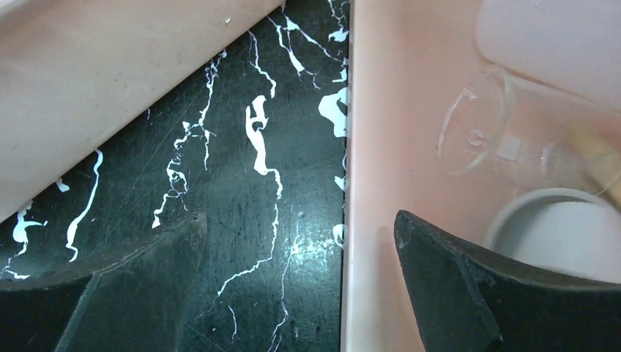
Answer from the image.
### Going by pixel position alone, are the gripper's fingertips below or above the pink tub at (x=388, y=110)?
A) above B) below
B

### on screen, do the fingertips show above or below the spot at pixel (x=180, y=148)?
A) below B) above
A

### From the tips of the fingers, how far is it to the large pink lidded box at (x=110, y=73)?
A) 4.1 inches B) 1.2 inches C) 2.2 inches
A

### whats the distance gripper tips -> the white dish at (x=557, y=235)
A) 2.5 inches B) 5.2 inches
B

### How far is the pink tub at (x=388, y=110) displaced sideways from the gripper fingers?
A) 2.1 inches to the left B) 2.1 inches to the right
B

